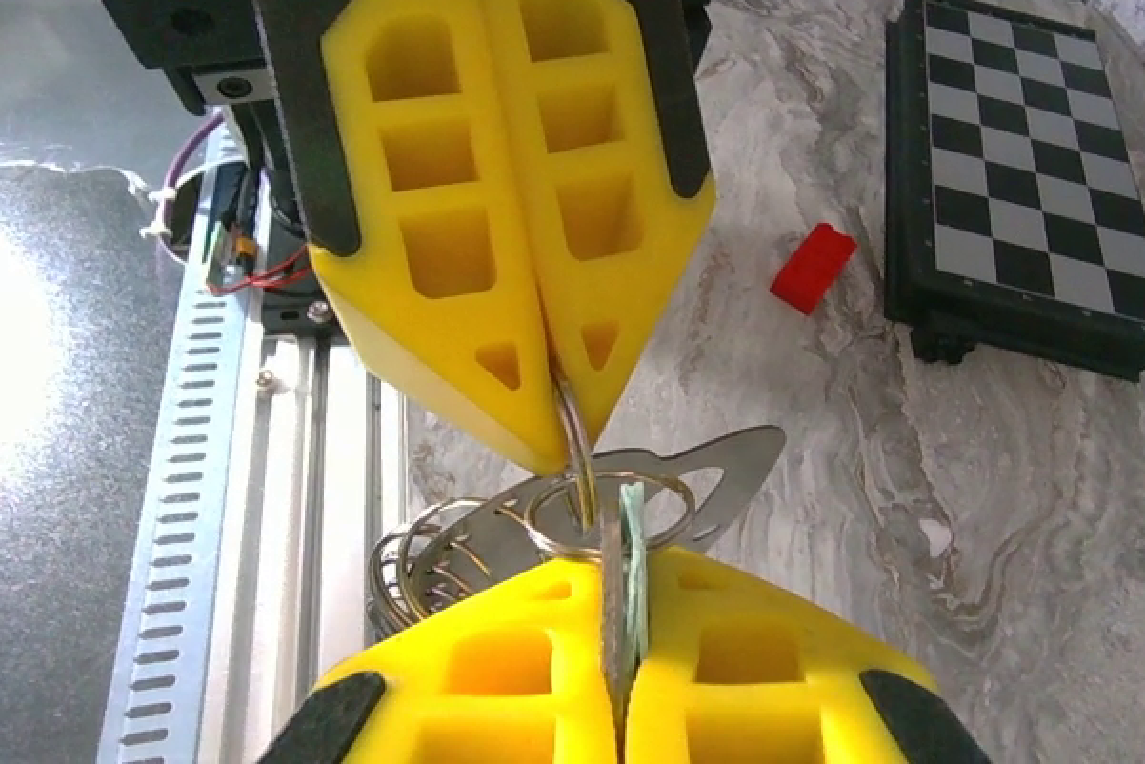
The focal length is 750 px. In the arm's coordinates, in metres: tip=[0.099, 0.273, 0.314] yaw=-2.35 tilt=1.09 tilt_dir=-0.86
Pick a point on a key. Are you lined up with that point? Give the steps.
Key: pixel (627, 564)
Where the gripper would land if it went straight down: below the image
Gap right in the image ≈ -0.002 m
Gap up in the image ≈ -0.004 m
Image right, in the arm's axes = (cos(yaw), sin(yaw)) = (cos(-2.35), sin(-2.35)) = (-0.703, -0.711)
Image up, in the arm's axes = (-sin(yaw), cos(yaw)) = (0.711, -0.703)
Move = gap right * image right + gap up * image up = -0.002 * (-0.703, -0.711) + (-0.004) * (0.711, -0.703) = (-0.001, 0.004) m
Target = tip + move = (0.099, 0.273) + (-0.001, 0.004) = (0.098, 0.277) m
Length of the move = sqrt((-0.001)^2 + 0.004^2) = 0.004 m
Lined up (within 0.02 m)? 0.004 < 0.02, so yes
